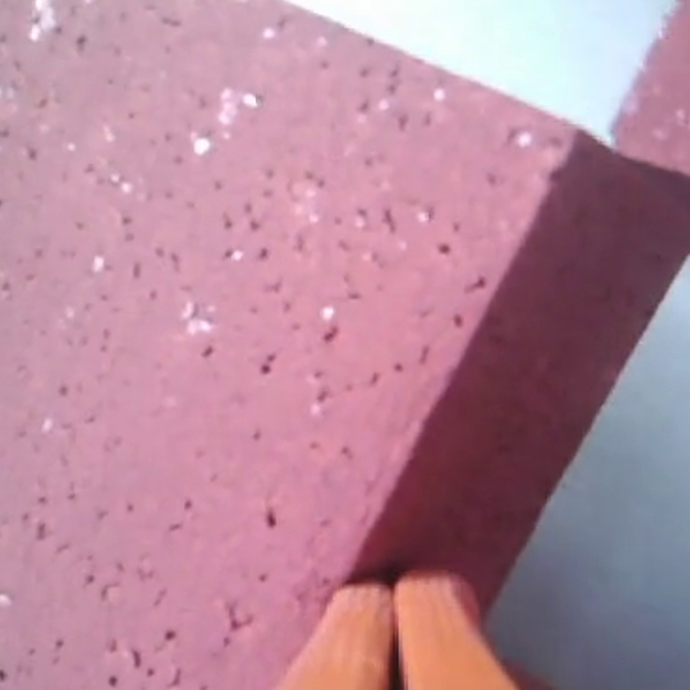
Is the speckled brick located at (192, 282) within a radius of 13 centimeters around the gripper fingertips?
Yes.
